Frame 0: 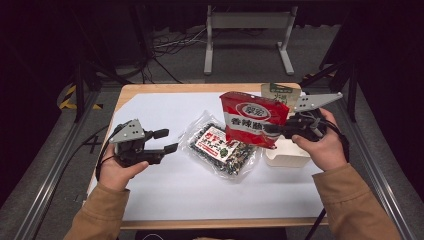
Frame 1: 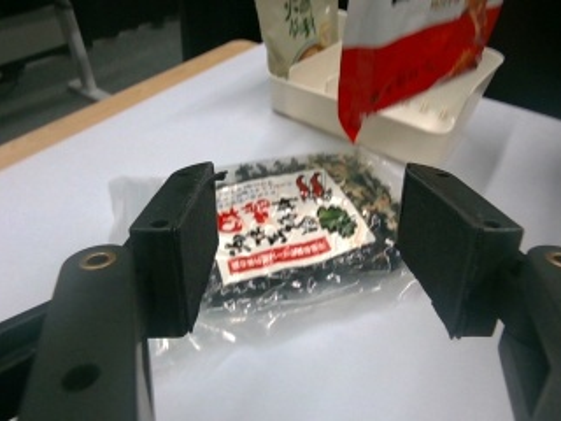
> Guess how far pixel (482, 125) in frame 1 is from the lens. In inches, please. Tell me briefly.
About 18.7 inches.
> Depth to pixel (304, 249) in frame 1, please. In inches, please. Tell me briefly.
Roughly 11.4 inches.
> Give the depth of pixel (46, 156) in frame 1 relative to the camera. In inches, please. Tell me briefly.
Looks like 15.3 inches.
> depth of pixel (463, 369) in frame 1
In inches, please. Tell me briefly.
9.8 inches from the camera.
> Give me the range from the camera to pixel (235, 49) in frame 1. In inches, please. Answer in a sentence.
I'd say 26.3 inches.
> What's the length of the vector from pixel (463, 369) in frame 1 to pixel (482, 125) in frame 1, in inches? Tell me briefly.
Just about 13.4 inches.
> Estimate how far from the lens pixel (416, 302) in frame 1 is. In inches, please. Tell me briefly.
Roughly 11.1 inches.
